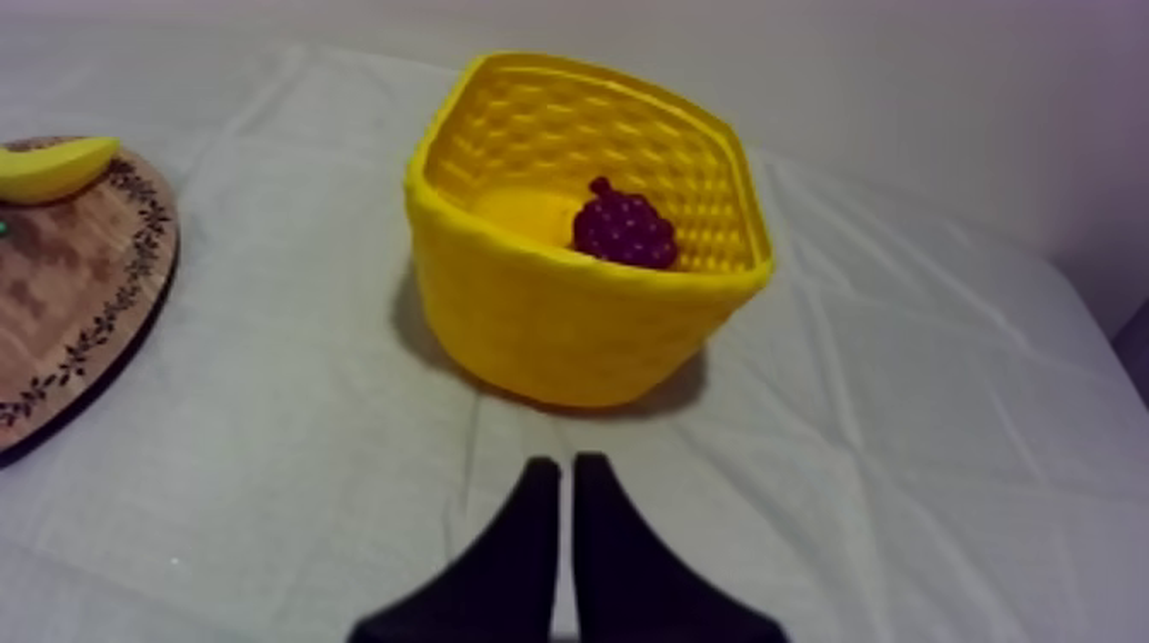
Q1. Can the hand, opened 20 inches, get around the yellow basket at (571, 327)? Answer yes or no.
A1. yes

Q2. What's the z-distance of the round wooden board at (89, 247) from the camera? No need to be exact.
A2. 13 inches

